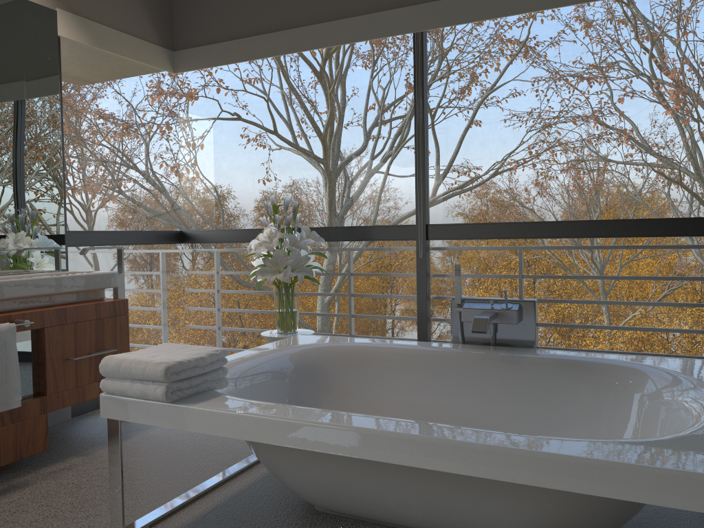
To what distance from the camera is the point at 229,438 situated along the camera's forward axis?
10.2 feet

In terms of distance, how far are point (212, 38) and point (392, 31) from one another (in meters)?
1.33

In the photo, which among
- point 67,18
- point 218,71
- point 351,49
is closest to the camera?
point 67,18

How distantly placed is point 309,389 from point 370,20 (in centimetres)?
219

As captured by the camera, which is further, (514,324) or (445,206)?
(445,206)

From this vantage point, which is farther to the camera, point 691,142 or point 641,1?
point 691,142

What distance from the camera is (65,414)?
348cm

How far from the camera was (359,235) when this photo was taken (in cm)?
374

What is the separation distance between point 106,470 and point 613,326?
192 inches

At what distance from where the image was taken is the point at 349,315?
25.1ft

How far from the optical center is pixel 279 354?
2786 mm

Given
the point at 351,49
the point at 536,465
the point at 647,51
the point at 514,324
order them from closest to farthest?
the point at 536,465 → the point at 514,324 → the point at 647,51 → the point at 351,49

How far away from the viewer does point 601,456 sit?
1410 millimetres

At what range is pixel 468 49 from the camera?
543cm

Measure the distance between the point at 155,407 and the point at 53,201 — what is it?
6.32 feet

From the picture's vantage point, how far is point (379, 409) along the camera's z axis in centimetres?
277

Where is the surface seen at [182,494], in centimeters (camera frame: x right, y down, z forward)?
(-67, 93, 239)

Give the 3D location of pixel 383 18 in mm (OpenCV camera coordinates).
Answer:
(187, -1401, 3564)

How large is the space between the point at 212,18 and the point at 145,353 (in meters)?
2.81

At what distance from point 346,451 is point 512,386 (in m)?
1.13

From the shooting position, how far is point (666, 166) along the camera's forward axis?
49.7 feet

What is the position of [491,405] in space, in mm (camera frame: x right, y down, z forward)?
(589, 623, 2578)
